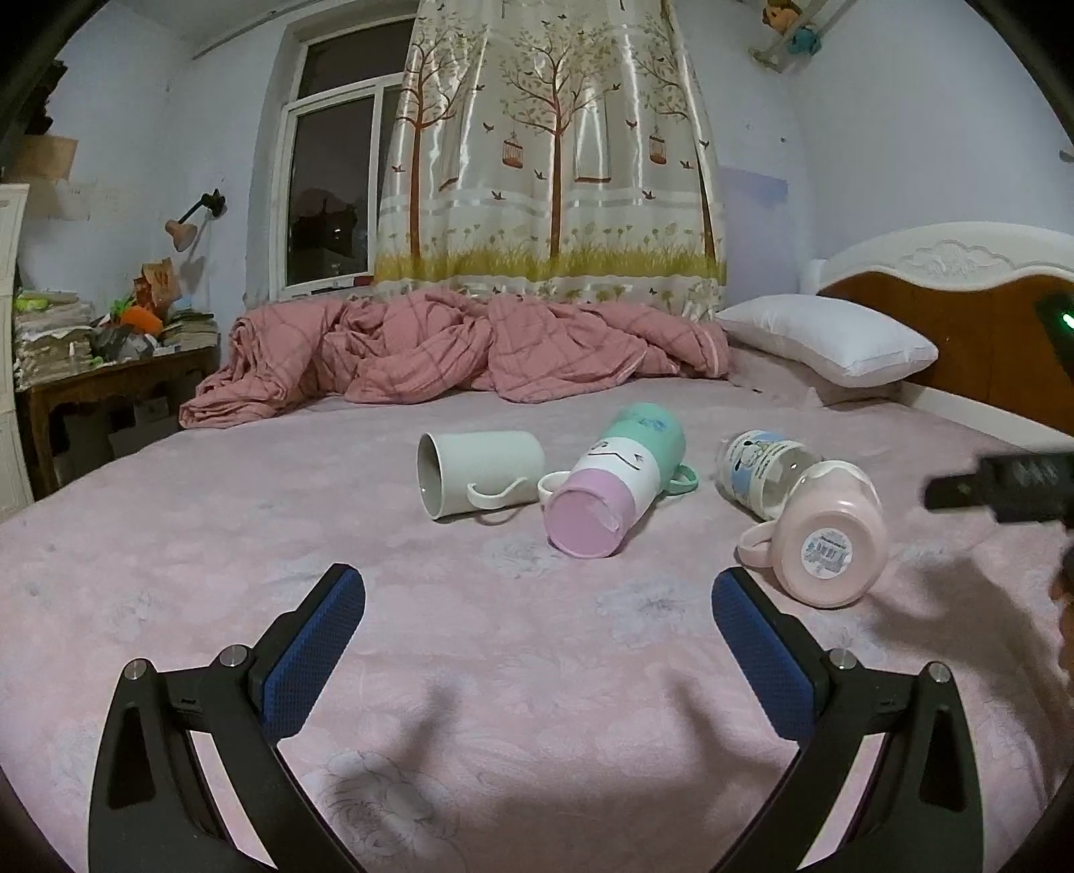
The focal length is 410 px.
[request] Could you tell me how far apart the white pillow at pixel (830, 340) and the pink bed at pixel (202, 571) really are, in millimeters?
[reply] 1131 millimeters
[request] What is the true length of the white mug at pixel (480, 474), not its size in pixels, in millimeters?
[reply] 130 millimeters
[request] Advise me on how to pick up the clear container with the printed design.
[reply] Grip it gently but firmly around its sides, as it may be breakable and its smooth surface could slip.
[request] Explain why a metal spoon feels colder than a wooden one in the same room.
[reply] Metal conducts heat away from your hand faster than wood does, so it feels colder even at the same temperature.
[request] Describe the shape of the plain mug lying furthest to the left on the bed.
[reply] It is a tall, straight-sided cylinder with a curved handle on its side.
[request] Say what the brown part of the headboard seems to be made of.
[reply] It seems to be made of wood, or something finished to look like it.
